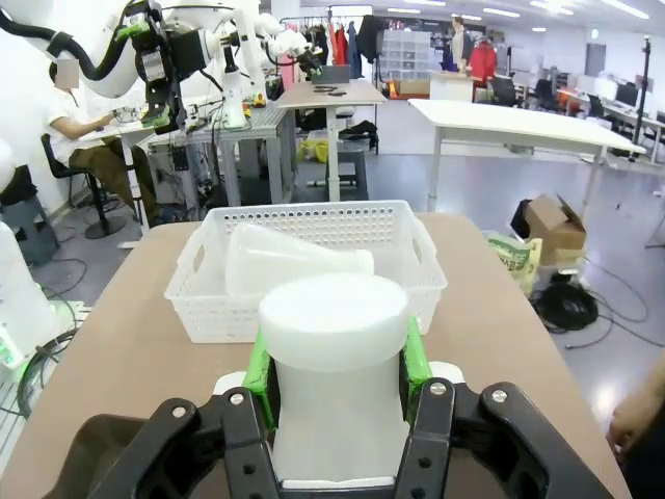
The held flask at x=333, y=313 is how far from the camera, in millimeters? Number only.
121
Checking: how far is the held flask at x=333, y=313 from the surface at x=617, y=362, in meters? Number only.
1.694
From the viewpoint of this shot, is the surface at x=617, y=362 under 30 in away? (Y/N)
N
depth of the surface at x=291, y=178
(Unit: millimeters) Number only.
2818
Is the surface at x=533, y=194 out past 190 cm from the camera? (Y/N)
Y
